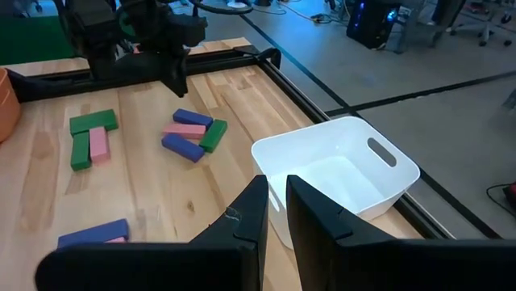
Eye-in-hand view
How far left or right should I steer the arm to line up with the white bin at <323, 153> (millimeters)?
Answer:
101 right
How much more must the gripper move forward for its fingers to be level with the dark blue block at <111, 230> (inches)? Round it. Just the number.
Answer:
7
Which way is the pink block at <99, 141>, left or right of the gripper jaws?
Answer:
left
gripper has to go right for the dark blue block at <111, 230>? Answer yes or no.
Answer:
No.
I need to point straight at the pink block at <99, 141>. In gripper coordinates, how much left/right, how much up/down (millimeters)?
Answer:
273 left, then 94 down
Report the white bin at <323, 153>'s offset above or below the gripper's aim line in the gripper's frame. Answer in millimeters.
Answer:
113 down
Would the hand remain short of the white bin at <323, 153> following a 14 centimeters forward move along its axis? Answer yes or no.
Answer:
Yes.
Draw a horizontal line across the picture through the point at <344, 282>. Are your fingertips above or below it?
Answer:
Above.
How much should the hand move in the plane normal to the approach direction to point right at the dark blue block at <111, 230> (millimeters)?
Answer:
190 left, then 158 down
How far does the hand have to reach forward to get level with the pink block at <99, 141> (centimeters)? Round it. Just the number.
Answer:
31
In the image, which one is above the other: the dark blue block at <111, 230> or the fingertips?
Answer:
The fingertips.
